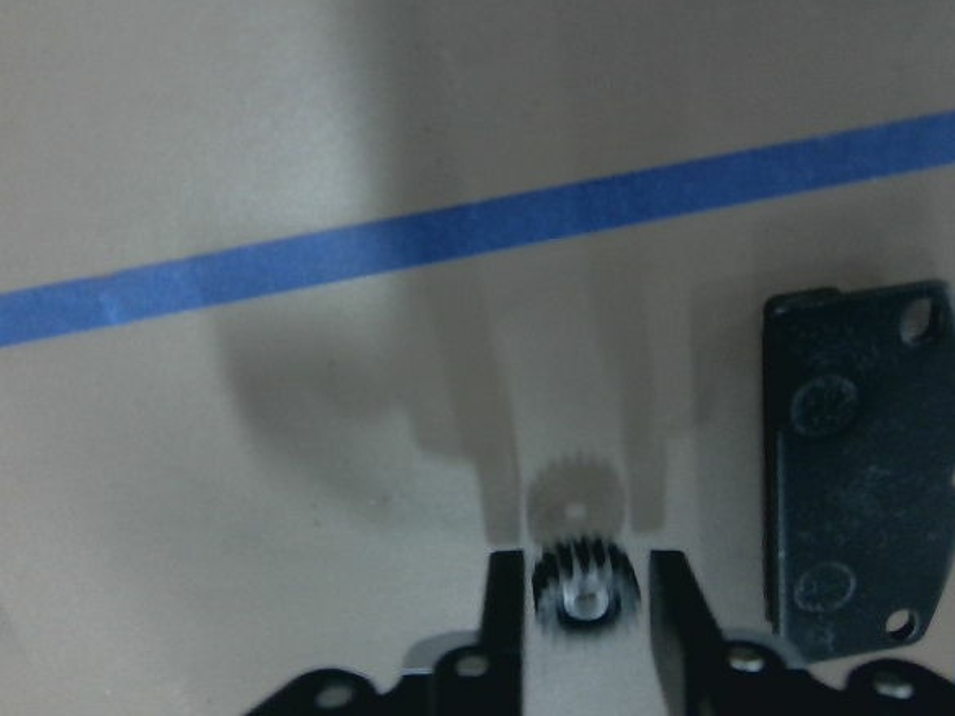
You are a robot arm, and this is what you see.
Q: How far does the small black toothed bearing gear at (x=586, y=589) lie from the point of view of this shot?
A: 15.9 cm
